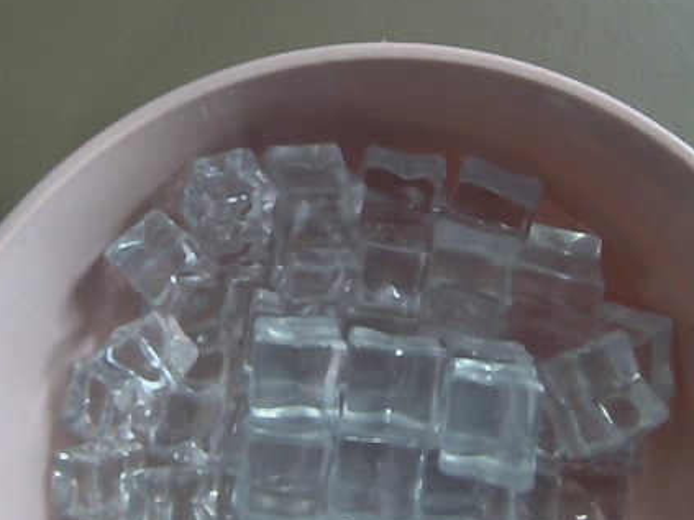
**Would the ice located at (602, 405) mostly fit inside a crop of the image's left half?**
no

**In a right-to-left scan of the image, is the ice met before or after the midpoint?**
before

